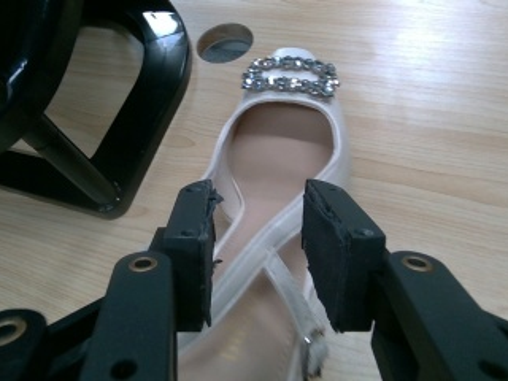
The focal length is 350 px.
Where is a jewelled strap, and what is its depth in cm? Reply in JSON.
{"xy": [319, 88], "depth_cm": 19.2}
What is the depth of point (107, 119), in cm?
27.6
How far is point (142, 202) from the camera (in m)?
0.23
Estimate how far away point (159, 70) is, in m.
0.27
